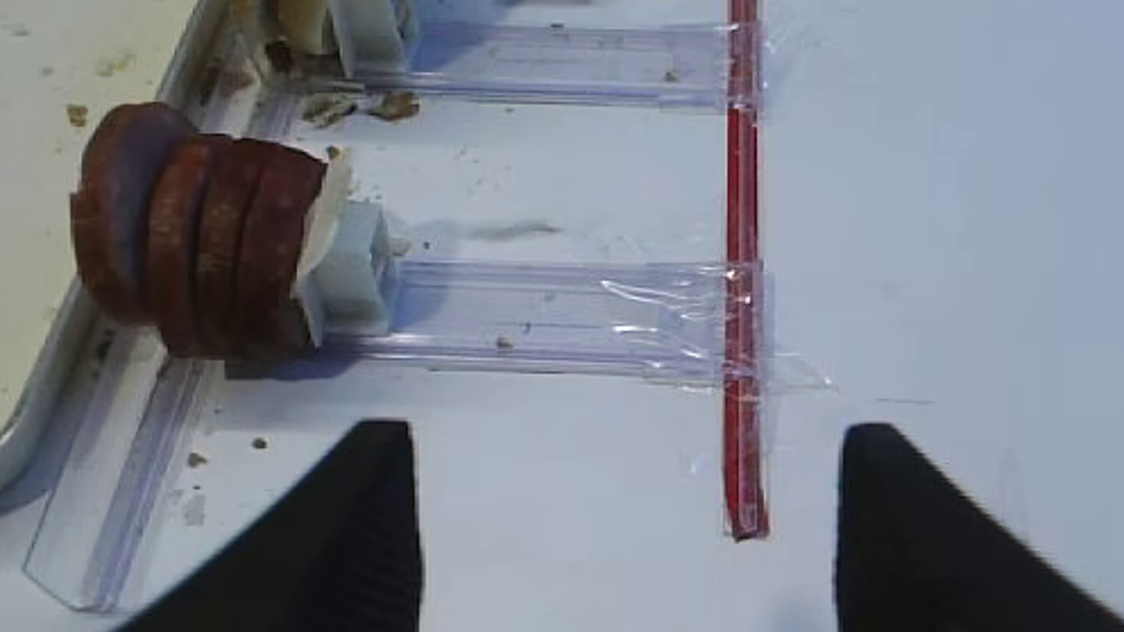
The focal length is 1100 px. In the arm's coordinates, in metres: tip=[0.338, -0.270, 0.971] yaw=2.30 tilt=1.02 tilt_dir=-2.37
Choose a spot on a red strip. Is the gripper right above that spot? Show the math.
Red strip: at (742, 125)
Going straight down, the gripper lands: below the picture
Gap right in the picture: about 0.029 m
Gap up in the picture: about 0.209 m
Picture right, in the arm's axes = (cos(yaw), sin(yaw)) = (cos(2.30), sin(2.30)) = (-0.666, 0.746)
Picture up, in the arm's axes = (-sin(yaw), cos(yaw)) = (-0.746, -0.666)
Move = gap right * picture right + gap up * picture up = 0.029 * (-0.666, 0.746) + 0.209 * (-0.746, -0.666) = (-0.175, -0.118) m
New position = tip + move = (0.338, -0.270) + (-0.175, -0.118) = (0.163, -0.388) m
Length of the move = sqrt((-0.175)^2 + (-0.118)^2) = 0.211 m
Lined up (within 0.02 m)? 0.211 >= 0.02, so no
